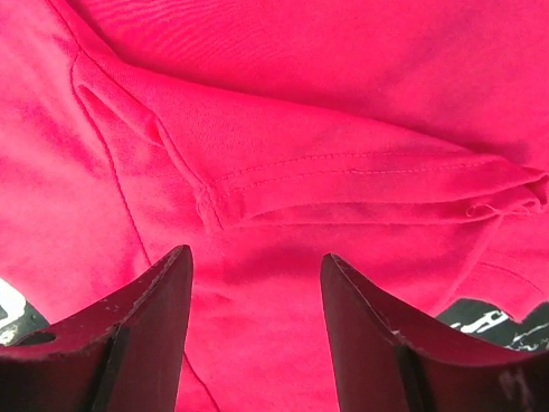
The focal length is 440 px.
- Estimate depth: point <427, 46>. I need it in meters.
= 0.162
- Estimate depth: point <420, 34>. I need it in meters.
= 0.159
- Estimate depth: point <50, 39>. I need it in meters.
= 0.134
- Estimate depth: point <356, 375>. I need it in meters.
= 0.101
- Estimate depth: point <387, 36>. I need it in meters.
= 0.158
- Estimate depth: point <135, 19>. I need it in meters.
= 0.143
